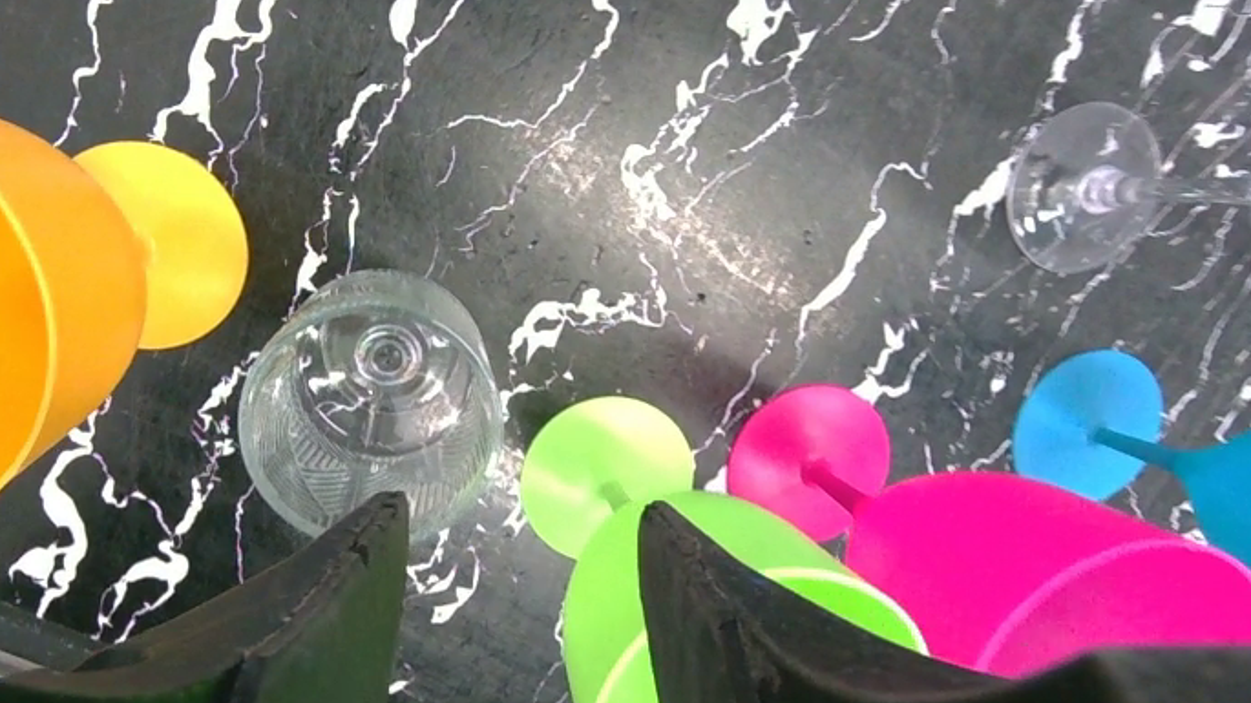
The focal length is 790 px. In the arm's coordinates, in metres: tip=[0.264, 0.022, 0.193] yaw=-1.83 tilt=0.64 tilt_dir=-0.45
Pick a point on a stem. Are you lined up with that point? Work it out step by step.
Stem: at (1162, 457)
Going straight down, the gripper lands at: (464, 357)
Gap right in the picture ≈ 0.277 m
Gap up in the picture ≈ -0.038 m
Picture right, in the arm's axes = (cos(yaw), sin(yaw)) = (cos(-1.83), sin(-1.83)) = (-0.256, -0.967)
Picture up, in the arm's axes = (-sin(yaw), cos(yaw)) = (0.967, -0.256)
Move = gap right * picture right + gap up * picture up = 0.277 * (-0.256, -0.967) + (-0.038) * (0.967, -0.256) = (-0.108, -0.258) m
New position = tip + move = (0.264, 0.022) + (-0.108, -0.258) = (0.156, -0.236) m
Length of the move = sqrt((-0.108)^2 + (-0.258)^2) = 0.280 m
Lined up (within 0.02 m)? 0.280 >= 0.02, so no
